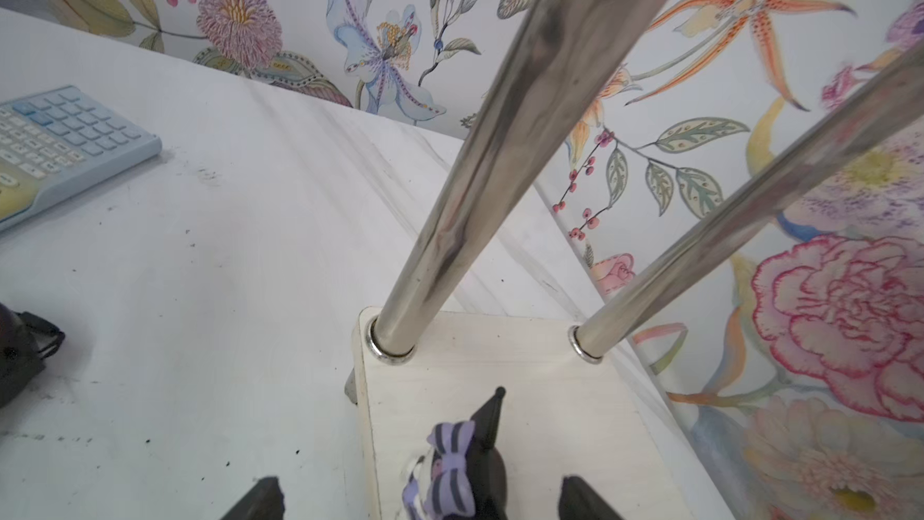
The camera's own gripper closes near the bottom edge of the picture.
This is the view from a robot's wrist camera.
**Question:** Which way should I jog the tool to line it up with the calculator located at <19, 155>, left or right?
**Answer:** Left

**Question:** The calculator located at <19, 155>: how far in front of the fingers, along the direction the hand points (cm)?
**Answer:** 18.3 centimetres

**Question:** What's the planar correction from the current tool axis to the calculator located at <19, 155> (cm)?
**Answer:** Left by 25.7 centimetres, up by 6.1 centimetres

